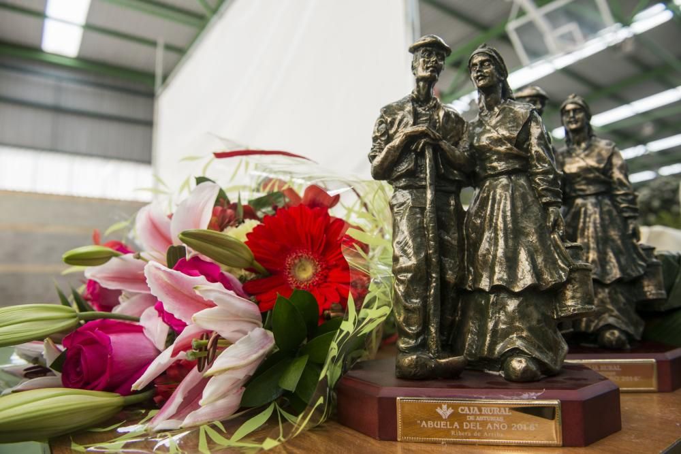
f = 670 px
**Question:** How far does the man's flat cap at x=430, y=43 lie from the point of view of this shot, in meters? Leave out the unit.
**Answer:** 0.557

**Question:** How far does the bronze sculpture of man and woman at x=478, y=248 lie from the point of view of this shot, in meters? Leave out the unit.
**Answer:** 0.553

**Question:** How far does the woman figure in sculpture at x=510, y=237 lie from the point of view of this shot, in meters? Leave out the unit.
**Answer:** 0.542

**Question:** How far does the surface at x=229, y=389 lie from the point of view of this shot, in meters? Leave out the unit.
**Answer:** 0.458

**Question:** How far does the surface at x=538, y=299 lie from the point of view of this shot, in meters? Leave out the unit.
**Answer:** 0.533

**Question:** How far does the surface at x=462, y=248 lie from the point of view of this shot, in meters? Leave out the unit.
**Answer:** 0.564

